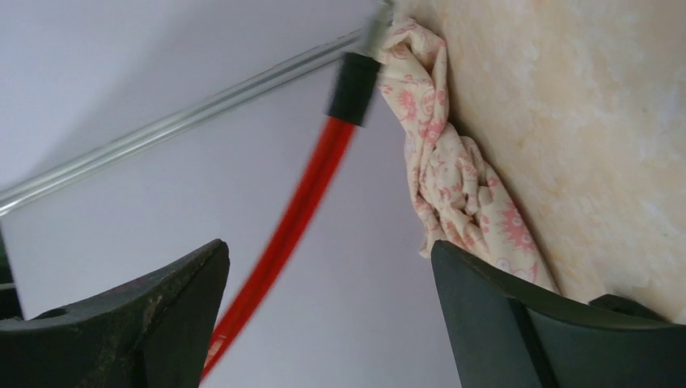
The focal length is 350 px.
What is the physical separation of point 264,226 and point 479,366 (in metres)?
0.607

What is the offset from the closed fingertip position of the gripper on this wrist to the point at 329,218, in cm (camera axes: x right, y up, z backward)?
(-2.2, -2.1, -51.4)

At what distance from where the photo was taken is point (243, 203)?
0.687 m

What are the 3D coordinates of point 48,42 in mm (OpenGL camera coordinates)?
(-379, 199, -446)

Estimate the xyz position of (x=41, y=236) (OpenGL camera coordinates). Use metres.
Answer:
(-0.639, -0.085, -0.733)

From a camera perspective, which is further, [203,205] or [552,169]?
[203,205]

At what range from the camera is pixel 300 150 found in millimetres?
684

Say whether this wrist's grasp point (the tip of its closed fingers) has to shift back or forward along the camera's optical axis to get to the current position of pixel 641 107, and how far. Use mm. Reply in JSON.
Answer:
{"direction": "forward", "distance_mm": 44}

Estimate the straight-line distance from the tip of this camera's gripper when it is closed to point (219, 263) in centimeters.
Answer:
4.6

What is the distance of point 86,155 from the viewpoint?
2.360ft

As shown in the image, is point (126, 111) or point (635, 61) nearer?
point (635, 61)

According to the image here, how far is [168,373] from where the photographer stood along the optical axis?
0.303ft

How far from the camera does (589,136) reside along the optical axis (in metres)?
0.244

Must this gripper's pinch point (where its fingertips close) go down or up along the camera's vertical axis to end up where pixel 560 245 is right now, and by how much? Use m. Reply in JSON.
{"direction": "down", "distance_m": 0.029}

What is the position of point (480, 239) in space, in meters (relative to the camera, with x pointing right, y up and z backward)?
(0.178, -0.056, -0.451)

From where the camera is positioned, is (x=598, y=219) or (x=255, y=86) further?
(x=255, y=86)

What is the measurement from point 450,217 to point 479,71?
0.600ft

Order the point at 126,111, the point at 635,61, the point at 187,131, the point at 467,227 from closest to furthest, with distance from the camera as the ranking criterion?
the point at 635,61 → the point at 467,227 → the point at 126,111 → the point at 187,131

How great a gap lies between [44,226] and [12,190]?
3.84 inches

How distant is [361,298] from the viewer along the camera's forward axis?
641mm

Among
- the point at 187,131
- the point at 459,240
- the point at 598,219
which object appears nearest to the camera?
the point at 598,219

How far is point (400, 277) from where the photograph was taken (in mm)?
636

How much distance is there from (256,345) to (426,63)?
565 mm

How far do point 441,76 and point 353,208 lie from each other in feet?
0.977

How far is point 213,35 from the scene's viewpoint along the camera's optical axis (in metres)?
0.538

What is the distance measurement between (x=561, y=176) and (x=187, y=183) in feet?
2.121

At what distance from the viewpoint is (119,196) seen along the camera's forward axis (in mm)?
721
